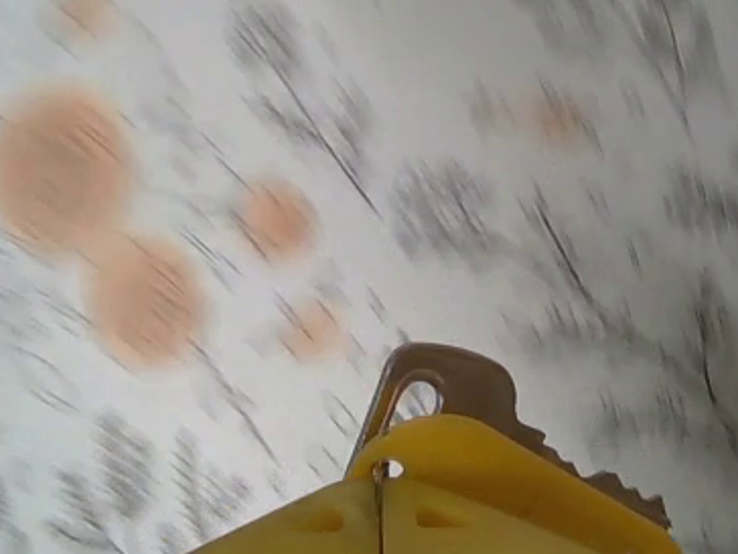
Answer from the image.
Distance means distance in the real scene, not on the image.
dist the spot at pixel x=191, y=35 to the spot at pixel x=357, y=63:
4 centimeters
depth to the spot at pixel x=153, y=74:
19 centimeters
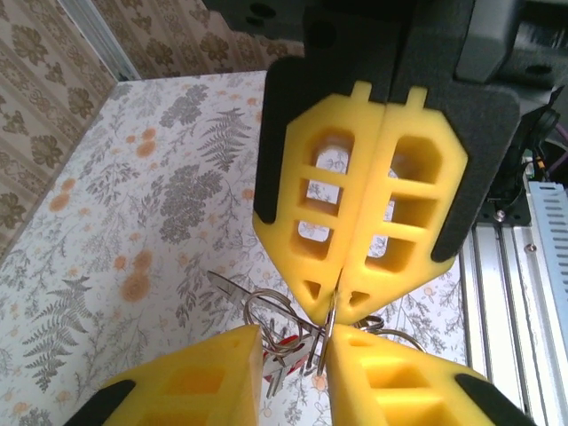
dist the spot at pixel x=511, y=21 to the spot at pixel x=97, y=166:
72 centimeters
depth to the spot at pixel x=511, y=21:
7 centimeters
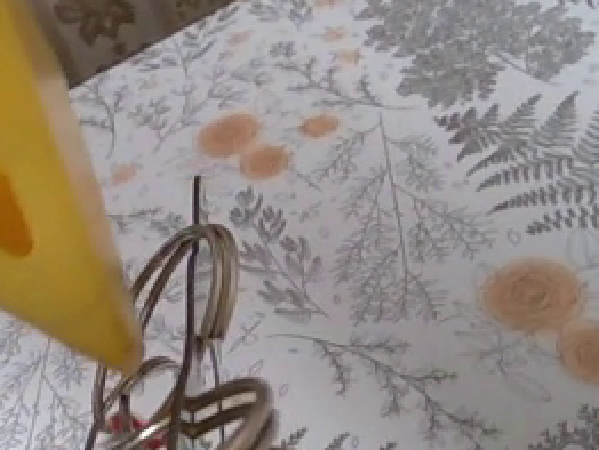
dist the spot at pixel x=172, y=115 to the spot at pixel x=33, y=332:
18 centimeters
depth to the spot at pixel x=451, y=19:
57 centimeters
